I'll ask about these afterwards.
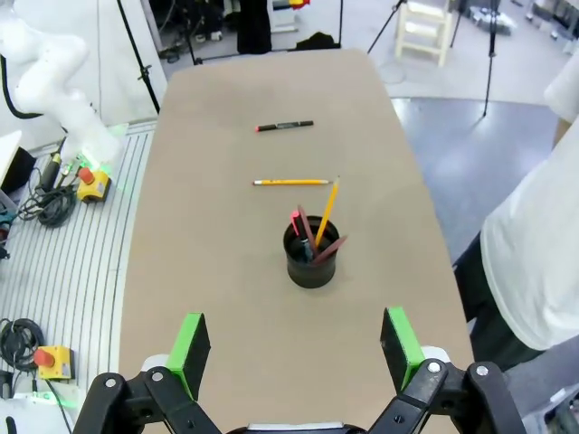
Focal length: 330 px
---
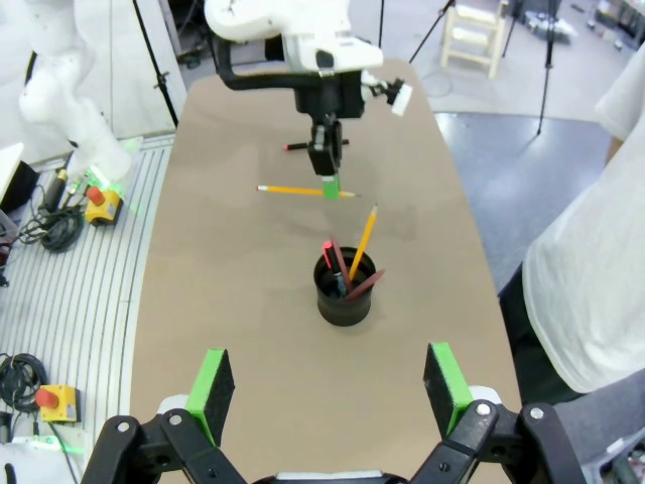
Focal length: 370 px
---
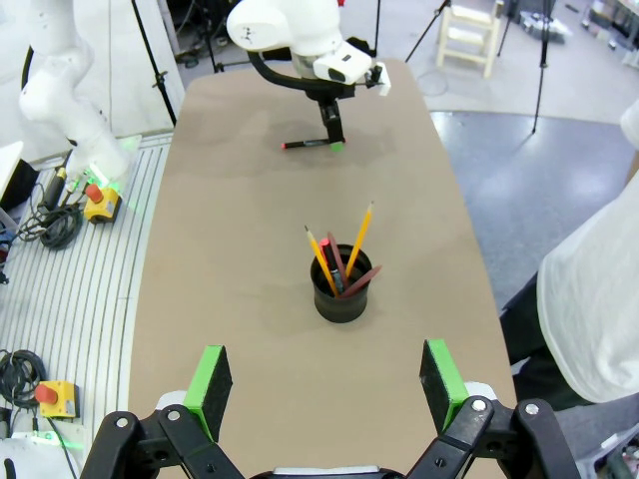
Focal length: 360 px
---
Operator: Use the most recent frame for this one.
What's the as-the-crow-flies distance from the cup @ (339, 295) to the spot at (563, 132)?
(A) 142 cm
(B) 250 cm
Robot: (B)
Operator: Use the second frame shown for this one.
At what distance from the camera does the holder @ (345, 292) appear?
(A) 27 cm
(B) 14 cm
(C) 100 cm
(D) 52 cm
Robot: (D)
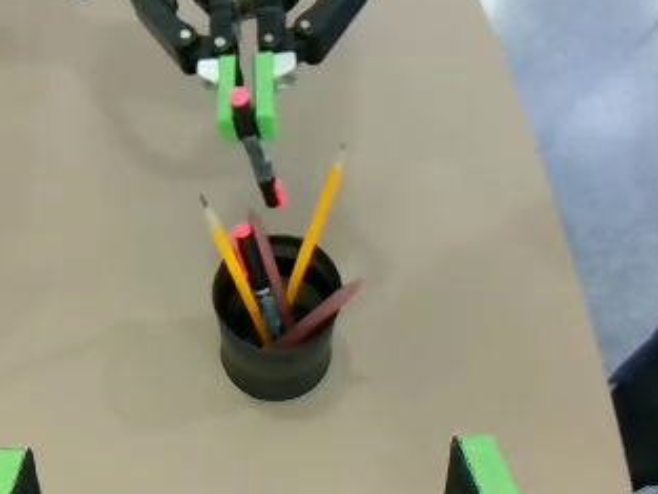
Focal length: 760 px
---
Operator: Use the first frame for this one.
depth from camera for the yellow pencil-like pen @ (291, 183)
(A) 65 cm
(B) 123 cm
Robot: (A)
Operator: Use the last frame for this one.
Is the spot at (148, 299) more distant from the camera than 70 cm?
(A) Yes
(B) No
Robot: (B)
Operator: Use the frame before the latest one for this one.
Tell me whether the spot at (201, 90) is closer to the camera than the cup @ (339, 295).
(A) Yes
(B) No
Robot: (B)
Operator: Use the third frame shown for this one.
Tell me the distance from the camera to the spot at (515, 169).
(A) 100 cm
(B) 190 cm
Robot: (B)
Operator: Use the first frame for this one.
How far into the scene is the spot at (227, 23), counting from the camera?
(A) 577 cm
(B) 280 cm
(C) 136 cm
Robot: (B)
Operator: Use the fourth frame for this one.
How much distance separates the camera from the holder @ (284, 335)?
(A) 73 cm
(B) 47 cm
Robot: (B)
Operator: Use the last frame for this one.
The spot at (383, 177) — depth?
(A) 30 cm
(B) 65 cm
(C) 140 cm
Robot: (B)
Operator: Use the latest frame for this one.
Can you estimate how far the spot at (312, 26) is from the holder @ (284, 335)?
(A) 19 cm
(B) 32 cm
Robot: (A)
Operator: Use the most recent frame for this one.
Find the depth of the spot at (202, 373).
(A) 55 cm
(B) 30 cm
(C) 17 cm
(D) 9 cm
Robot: (A)
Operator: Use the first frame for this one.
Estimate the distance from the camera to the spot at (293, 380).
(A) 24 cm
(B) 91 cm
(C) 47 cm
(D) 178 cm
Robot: (C)
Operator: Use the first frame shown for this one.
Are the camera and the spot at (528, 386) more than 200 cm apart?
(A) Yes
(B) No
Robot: (B)
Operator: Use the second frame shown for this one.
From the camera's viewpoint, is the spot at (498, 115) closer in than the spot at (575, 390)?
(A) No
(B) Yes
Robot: (A)
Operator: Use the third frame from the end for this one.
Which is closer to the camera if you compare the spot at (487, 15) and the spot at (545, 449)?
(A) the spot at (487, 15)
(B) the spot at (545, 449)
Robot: (B)
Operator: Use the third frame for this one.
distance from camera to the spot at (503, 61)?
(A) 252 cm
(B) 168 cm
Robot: (A)
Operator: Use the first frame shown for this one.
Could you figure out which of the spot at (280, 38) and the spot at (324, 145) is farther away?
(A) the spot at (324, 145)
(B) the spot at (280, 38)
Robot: (B)
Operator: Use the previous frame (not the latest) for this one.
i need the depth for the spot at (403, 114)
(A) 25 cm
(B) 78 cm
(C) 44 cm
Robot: (B)
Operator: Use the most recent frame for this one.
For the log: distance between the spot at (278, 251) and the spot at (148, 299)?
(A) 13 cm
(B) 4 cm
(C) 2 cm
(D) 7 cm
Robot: (A)
